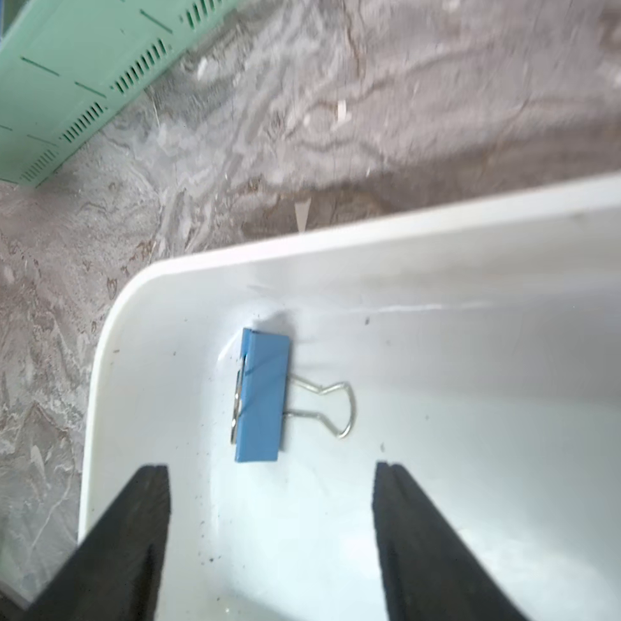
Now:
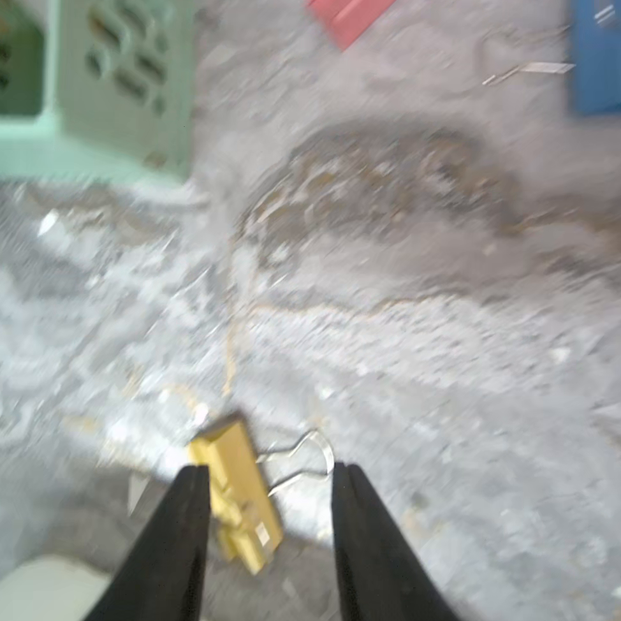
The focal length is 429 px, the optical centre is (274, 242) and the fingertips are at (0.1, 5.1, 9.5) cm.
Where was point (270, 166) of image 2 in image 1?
out of view
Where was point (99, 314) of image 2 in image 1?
[246, 97]
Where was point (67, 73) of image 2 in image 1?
out of view
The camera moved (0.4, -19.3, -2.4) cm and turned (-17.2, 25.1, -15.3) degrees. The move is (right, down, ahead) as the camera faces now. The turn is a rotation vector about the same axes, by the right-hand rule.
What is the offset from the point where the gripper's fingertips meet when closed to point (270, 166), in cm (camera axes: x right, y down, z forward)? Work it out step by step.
Same point in image 1: out of view, so can't triangulate
Depth ~ 19.5 cm
Right of the camera ~ -0.2 cm
Down from the camera ~ -3.2 cm
Offset = (right, down, depth) - fingertips = (-0.2, -3.2, 19.5) - (0.1, 5.1, 9.5) = (-0.3, -8.3, 10.0) cm
Between the fingers? no
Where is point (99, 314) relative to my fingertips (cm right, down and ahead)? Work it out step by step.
Same point in image 1: (246, 97)
Lens distortion: small
With the camera's turn undone = (246, 97) rotated by (17.2, -25.1, 15.3) degrees = (90, -134)
Parallax in y = -134 - 314 = -448 px
Pixels from centre = -134 - 242 = -376 px
Depth = (focal length * move down - pixels from centre * move ahead) / parallax = (429 * (-19.3) - (-376) * (-2.4)) / (-448) = (-8279.7 - 902.4) / (-448) = -9182.1 / (-448) = 20.5 cm
Right of the camera ~ -8.3 cm
Down from the camera ~ 3.2 cm
Offset = (right, down, depth) - fingertips = (-8.3, 3.2, 20.5) - (0.1, 5.1, 9.5) = (-8.4, -1.9, 11.0) cm
Between the fingers? no
